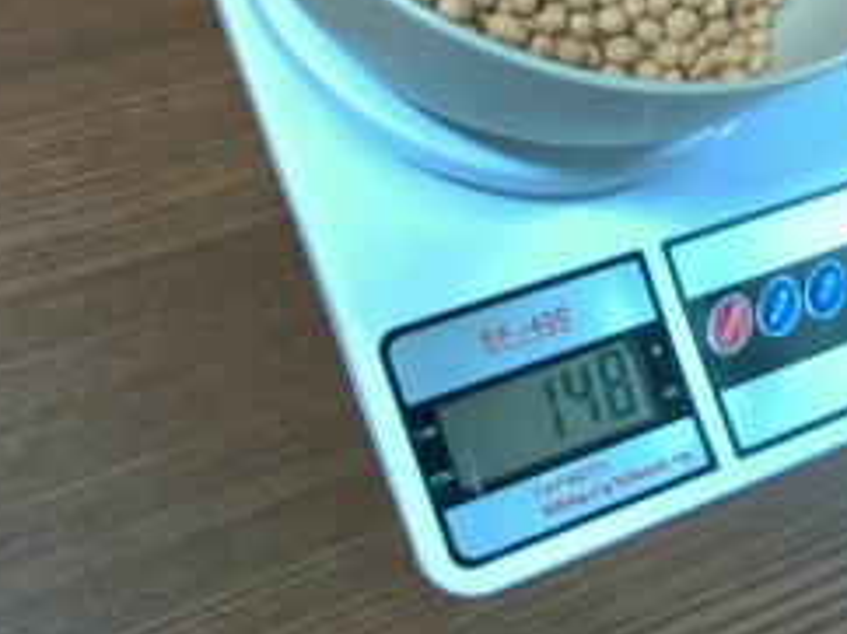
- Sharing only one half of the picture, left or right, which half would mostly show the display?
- Right
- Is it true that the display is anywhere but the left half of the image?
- Yes
